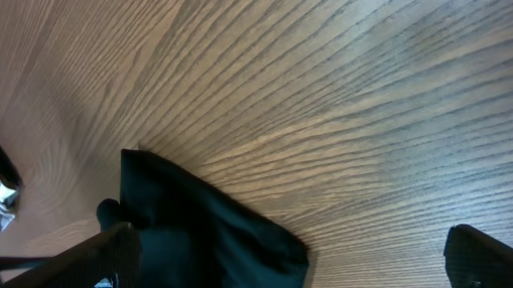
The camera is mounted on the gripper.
What is the distance that the fingertips are from the black garment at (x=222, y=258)?

approximately 29.2 centimeters

